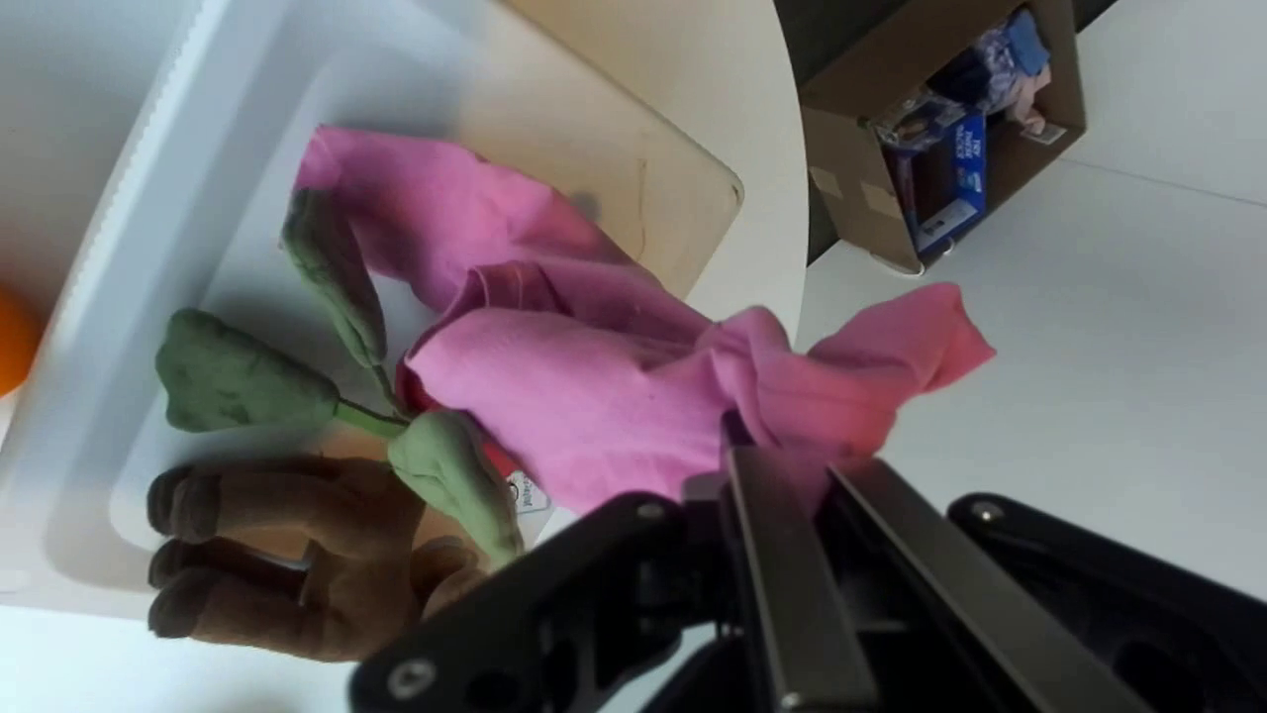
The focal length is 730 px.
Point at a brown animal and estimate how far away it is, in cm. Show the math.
Location: (328, 612)
Endpoints: (315, 457), (315, 659)
Size in pixels = 659 - 457 = 202 px
Actual size: about 10.2 cm
Distance = focal length * actual size / size in pixels = 730 * 10.2 / 202 = 36.9 cm
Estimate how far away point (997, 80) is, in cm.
133.6
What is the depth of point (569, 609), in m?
0.095
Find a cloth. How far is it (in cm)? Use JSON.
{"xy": [1031, 55], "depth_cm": 135.9}
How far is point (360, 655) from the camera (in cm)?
38.2
